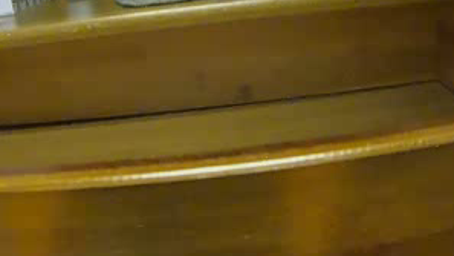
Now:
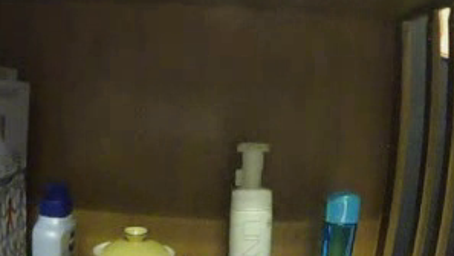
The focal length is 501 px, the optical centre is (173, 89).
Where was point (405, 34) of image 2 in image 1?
out of view
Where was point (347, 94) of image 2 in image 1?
out of view
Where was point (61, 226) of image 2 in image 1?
out of view
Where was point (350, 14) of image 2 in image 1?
out of view
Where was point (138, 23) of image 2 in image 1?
out of view
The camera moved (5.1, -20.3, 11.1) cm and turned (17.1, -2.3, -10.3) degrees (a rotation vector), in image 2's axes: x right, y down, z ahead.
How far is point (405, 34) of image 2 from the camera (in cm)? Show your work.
Match in image 1: out of view, so can't triangulate
Depth: about 53.3 cm
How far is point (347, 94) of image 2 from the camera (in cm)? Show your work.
Match in image 1: out of view, so can't triangulate
Depth: about 56.4 cm
